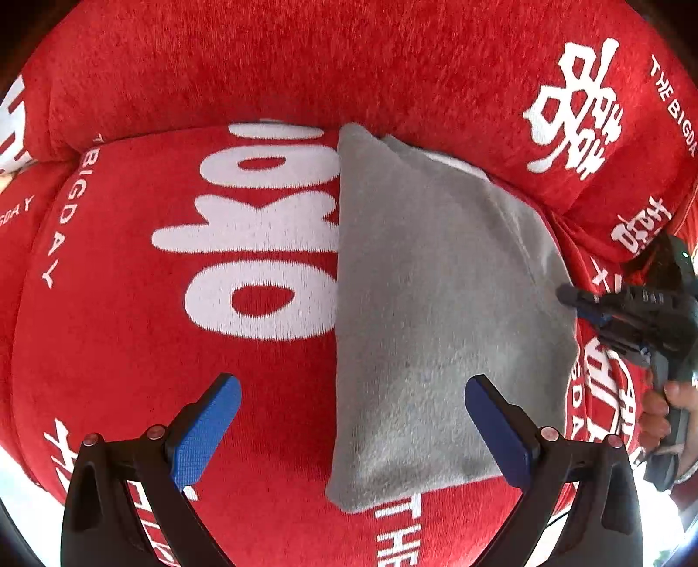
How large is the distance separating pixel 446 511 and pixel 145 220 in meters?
0.363

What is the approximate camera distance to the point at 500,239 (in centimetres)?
19.6

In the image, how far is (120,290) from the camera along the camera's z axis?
0.160 m

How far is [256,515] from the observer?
5.36 inches

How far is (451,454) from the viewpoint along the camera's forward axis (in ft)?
0.464

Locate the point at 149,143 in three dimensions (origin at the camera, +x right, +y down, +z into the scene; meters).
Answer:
(-0.227, -0.172, 0.203)

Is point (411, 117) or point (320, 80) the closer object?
point (320, 80)

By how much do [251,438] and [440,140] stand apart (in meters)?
0.313

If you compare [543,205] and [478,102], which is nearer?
[478,102]

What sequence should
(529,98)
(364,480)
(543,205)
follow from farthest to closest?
(543,205)
(529,98)
(364,480)

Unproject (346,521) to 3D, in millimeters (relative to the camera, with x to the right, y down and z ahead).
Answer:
(-4, 168, 149)

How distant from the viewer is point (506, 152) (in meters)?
0.225

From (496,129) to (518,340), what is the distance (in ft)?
0.652

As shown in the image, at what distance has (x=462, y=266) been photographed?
176 millimetres

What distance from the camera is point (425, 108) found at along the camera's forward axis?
194 mm

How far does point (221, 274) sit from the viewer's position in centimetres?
18.3

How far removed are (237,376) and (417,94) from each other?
0.866ft

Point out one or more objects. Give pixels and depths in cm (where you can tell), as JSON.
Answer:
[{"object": "grey cloth", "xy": [441, 314], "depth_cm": 16.0}, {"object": "red sofa seat", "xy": [131, 332], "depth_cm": 15.5}, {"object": "back cushion", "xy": [271, 66]}]
